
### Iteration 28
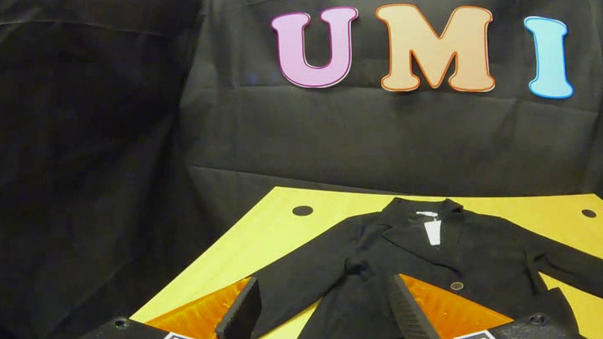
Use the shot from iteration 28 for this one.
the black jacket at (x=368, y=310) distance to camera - 317 millimeters

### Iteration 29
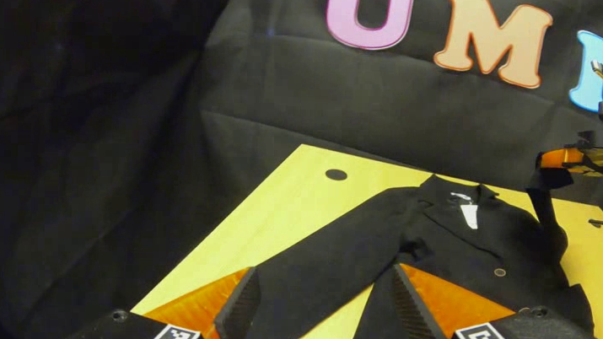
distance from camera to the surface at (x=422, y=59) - 622 millimeters

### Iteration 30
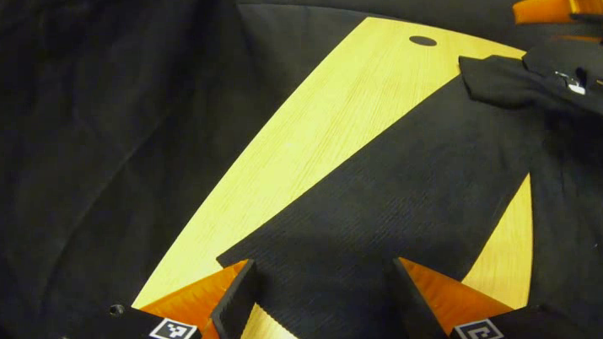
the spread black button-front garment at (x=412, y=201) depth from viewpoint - 172 millimeters

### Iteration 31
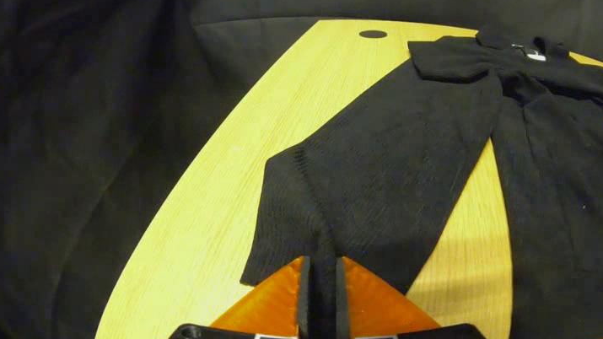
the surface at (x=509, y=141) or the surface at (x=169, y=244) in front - the surface at (x=169, y=244)
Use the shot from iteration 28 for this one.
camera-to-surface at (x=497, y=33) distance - 492 millimeters
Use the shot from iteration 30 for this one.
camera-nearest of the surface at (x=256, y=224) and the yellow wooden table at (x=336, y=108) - the surface at (x=256, y=224)
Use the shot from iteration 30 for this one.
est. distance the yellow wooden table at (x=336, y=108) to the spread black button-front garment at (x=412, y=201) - 129 millimeters
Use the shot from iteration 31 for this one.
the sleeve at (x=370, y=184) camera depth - 172 millimeters
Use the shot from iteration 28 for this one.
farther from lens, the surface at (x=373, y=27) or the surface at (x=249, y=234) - the surface at (x=373, y=27)
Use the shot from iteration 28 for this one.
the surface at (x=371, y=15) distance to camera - 634 millimeters
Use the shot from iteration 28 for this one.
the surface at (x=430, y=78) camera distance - 625 millimeters
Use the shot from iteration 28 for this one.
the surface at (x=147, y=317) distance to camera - 293 millimeters
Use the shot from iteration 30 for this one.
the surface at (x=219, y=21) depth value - 585 millimeters
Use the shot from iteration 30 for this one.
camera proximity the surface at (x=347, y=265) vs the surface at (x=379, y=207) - the surface at (x=347, y=265)
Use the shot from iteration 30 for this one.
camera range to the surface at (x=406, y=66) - 312 millimeters
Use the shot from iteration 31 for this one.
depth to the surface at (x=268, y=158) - 201 millimeters
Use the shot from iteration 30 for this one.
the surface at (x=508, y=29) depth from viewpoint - 416 millimeters
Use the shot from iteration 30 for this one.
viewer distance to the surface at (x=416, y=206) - 169 millimeters
